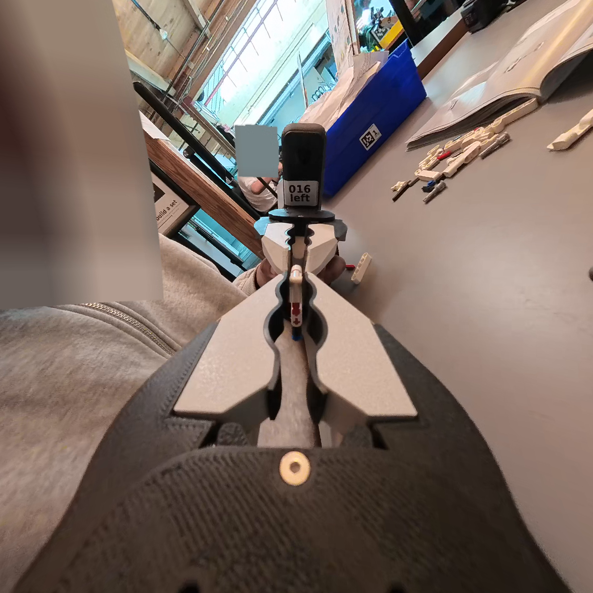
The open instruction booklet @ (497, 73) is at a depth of 278 millimeters.
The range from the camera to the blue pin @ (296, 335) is 165 millimeters.
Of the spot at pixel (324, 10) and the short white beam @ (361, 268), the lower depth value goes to the short white beam @ (361, 268).
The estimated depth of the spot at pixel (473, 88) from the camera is 310 millimeters.
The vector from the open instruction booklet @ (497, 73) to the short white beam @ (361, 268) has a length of 267 millimeters.
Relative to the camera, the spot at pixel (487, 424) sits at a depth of 114 millimeters.
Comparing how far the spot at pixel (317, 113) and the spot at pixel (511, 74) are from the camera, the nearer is the spot at pixel (511, 74).
